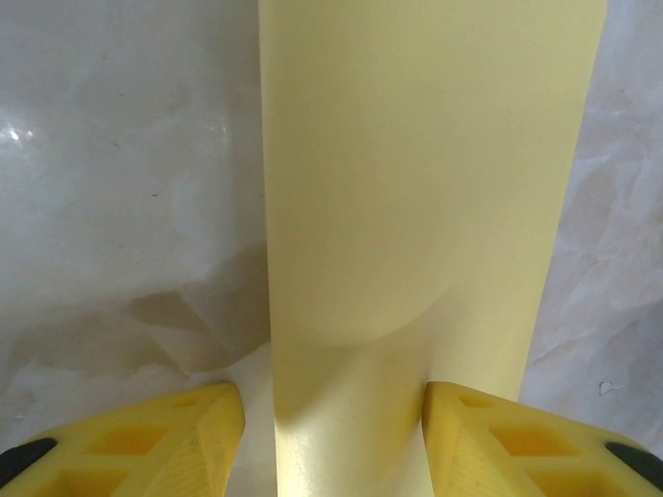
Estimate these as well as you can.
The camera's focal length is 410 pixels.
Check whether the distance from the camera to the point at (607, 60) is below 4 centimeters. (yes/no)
no

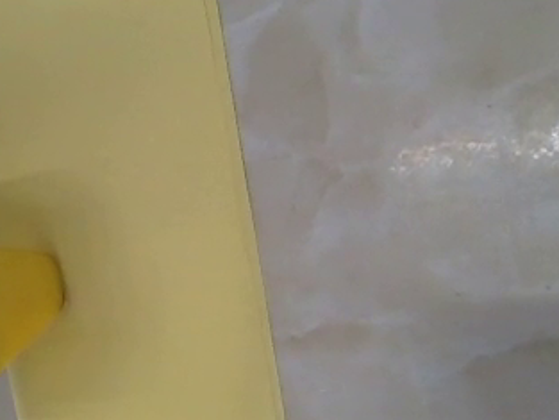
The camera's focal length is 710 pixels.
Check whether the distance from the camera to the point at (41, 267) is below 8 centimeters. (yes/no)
no

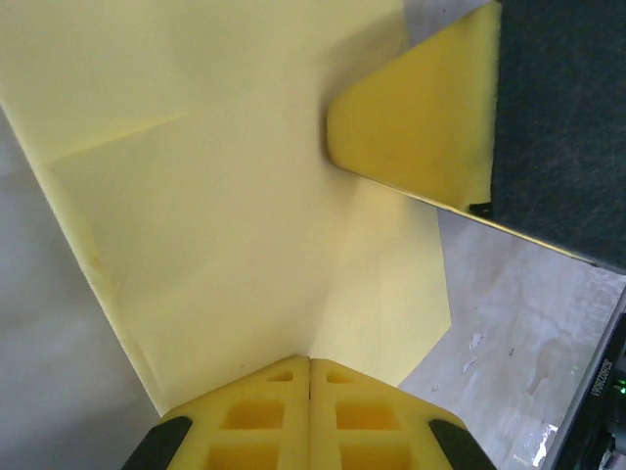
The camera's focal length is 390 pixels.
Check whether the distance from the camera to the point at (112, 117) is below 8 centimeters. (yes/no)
yes

